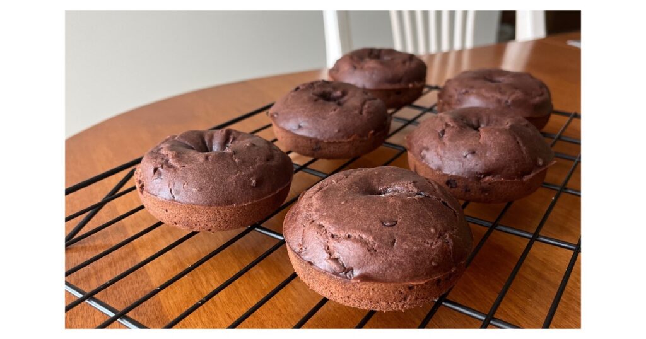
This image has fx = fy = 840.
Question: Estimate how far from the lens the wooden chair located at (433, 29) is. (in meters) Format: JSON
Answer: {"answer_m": 1.60}

